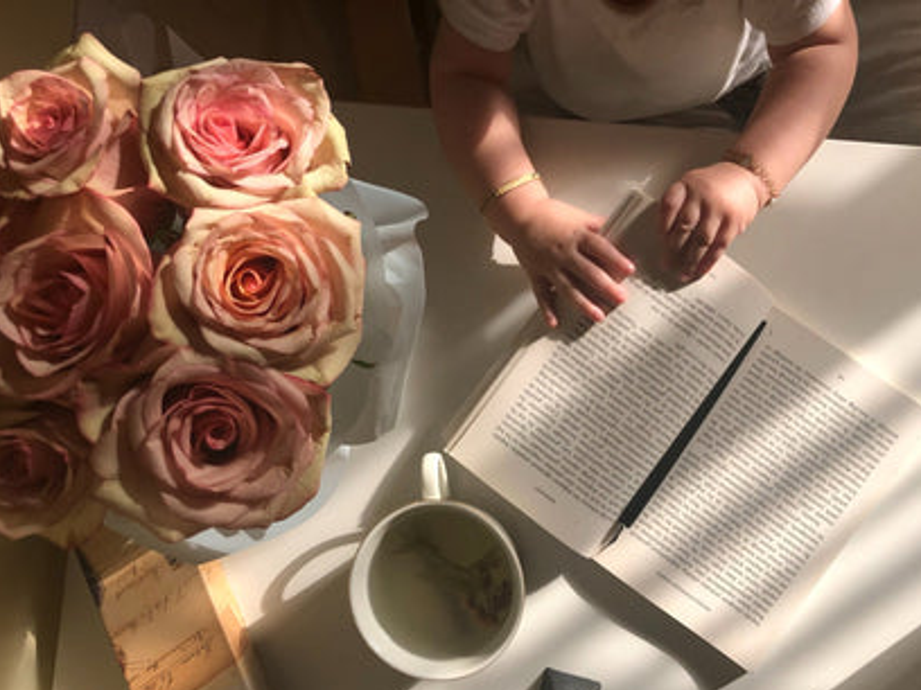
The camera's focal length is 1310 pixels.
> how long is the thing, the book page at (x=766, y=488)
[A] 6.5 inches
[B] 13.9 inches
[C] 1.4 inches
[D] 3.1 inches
A
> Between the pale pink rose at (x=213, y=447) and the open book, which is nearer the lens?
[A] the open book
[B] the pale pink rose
B
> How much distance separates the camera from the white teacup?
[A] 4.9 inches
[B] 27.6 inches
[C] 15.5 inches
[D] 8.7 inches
B
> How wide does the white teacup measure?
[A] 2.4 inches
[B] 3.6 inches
B
